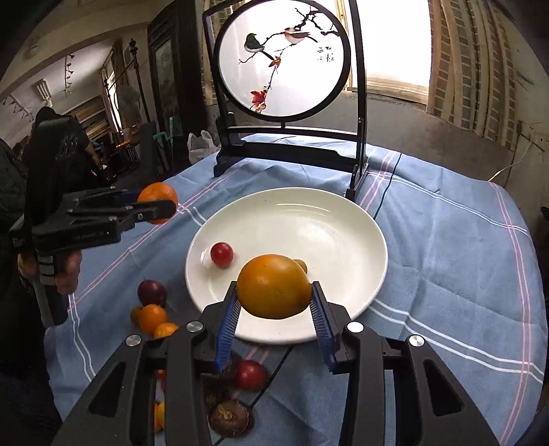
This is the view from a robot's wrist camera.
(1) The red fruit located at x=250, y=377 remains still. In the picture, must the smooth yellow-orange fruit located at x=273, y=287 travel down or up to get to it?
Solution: down
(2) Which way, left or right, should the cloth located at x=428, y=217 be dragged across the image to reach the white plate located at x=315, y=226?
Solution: left
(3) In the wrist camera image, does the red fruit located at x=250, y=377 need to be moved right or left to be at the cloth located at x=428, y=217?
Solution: right
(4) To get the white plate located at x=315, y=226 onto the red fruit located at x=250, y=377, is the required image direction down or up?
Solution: down
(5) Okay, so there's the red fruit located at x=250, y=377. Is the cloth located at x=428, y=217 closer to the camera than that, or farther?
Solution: farther
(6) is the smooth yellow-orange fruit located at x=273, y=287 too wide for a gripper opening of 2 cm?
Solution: yep
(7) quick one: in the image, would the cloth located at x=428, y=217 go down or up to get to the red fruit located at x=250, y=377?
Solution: down
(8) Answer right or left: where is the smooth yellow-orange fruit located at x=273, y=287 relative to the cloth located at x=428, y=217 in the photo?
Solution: left
